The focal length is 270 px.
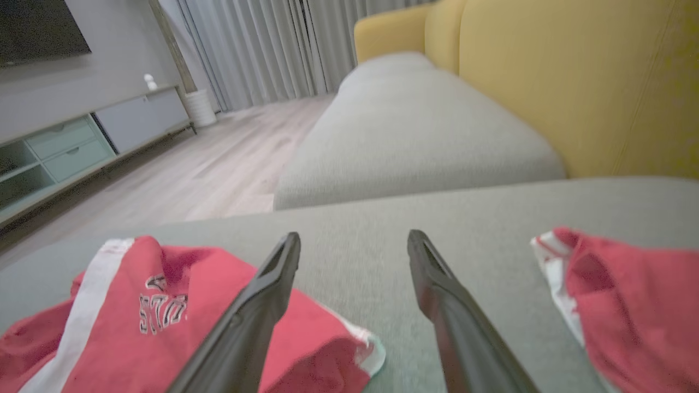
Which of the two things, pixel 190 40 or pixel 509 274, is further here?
pixel 190 40

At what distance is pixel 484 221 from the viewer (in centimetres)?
26.7

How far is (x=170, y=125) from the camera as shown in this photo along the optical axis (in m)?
2.403

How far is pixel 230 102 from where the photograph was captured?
3.539m

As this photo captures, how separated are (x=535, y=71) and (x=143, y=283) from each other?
2.488 feet

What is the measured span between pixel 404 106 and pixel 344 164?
0.303m

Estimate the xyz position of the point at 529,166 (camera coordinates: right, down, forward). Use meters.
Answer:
(0.299, -0.087, 0.442)

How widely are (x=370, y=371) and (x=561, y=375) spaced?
4.13 inches

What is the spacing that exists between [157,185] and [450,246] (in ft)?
6.457

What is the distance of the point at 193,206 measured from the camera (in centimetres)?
131.9

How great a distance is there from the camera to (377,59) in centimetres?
217.7

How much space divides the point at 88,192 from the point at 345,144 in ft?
7.393

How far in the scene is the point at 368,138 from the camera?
1.872 feet

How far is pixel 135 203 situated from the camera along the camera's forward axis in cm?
149.3

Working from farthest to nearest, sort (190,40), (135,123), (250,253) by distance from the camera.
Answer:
(190,40) > (135,123) > (250,253)

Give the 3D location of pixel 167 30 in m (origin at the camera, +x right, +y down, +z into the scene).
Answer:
(-1.828, -1.890, 2.609)

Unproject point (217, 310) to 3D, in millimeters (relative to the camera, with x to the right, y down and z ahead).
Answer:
(-79, 55, 158)

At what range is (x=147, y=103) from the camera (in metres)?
2.159

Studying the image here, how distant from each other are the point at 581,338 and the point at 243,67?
3.978 meters

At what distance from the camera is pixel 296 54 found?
10.348ft

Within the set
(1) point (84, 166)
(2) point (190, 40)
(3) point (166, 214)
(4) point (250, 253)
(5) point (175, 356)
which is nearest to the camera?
(5) point (175, 356)

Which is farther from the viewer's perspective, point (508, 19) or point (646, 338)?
point (508, 19)

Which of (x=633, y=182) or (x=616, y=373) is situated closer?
(x=616, y=373)
